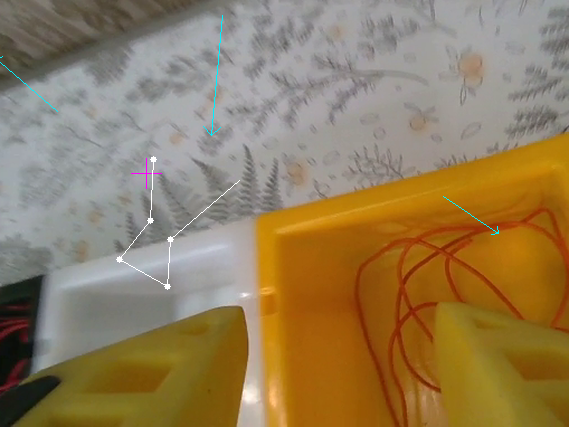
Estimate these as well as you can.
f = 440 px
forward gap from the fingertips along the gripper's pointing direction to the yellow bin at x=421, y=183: 65 millimeters.
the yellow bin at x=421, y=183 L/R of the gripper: Right.
